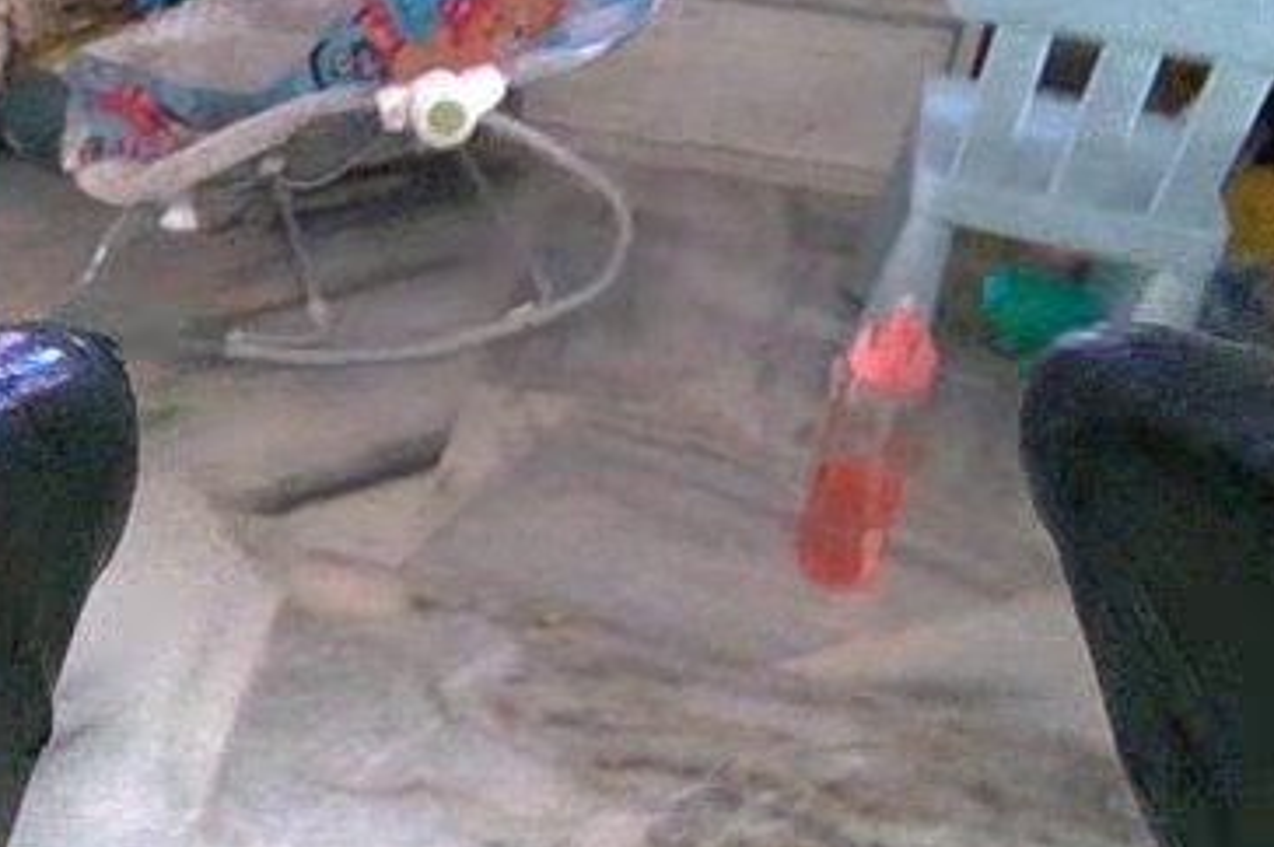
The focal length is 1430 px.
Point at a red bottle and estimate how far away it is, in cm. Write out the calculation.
Location: (883, 383)
Edge pixels: (819, 433), (914, 456)
Apparent size = sqrt((914 - 819)^2 + (456 - 433)^2) = 98 px
Real size ≈ 8.1 cm
Depth = focal length * real size / apparent size = 1430 * 8.1 / 98 = 118.2 cm
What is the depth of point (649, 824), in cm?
102.7
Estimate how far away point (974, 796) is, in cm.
106.7
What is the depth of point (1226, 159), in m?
1.249
